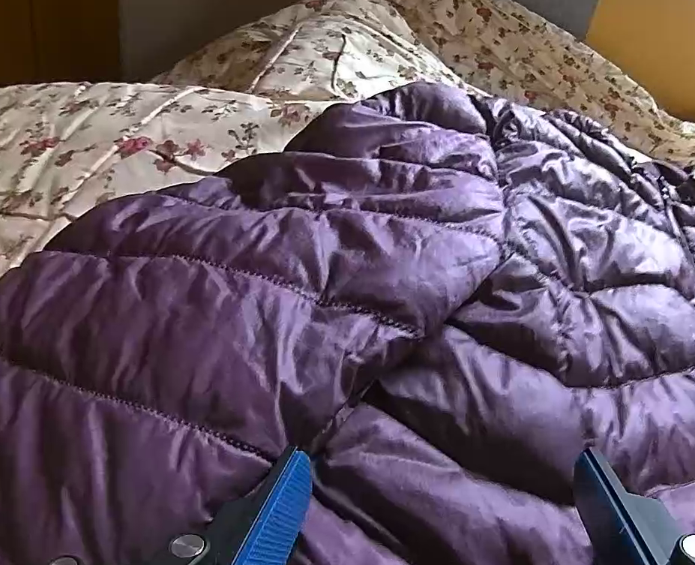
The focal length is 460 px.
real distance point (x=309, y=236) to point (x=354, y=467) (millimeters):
79
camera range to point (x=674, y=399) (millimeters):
152
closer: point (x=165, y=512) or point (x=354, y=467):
point (x=165, y=512)
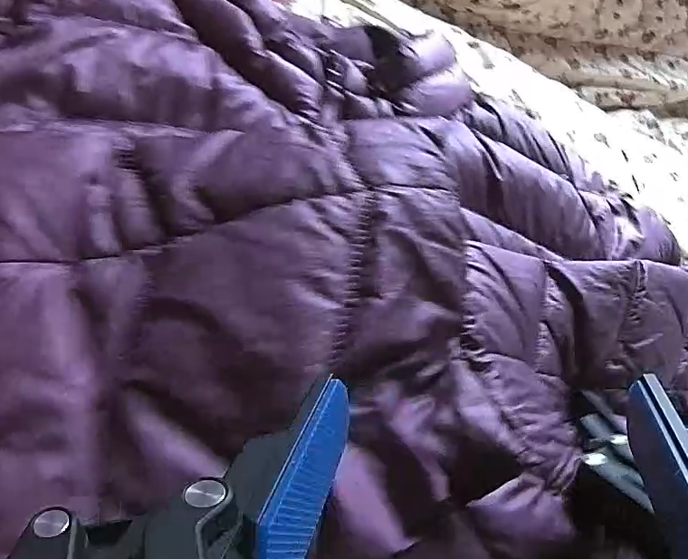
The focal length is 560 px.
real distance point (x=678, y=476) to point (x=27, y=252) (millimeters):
171
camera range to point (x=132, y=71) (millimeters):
190
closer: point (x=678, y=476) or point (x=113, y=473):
point (x=678, y=476)
